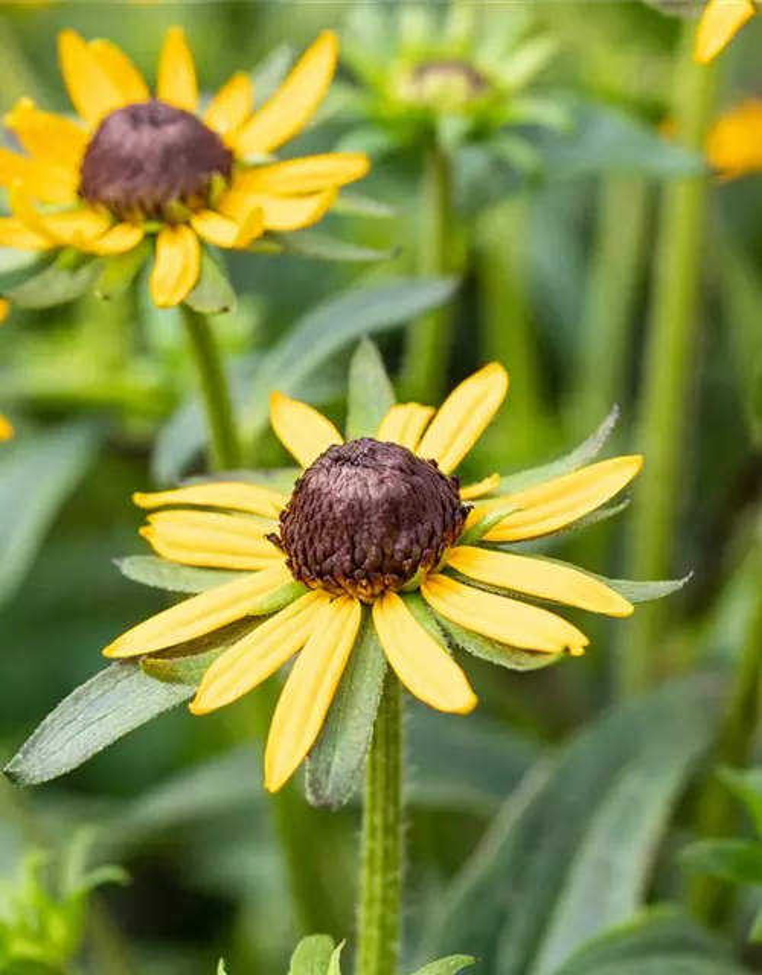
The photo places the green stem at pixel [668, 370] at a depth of 382 millimetres.
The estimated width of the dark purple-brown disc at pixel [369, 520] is 19 millimetres.
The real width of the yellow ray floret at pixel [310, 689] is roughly 5 millimetres.
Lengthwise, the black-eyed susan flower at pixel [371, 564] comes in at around 58 millimetres.
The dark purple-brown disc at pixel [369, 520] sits 252 millimetres from the camera.
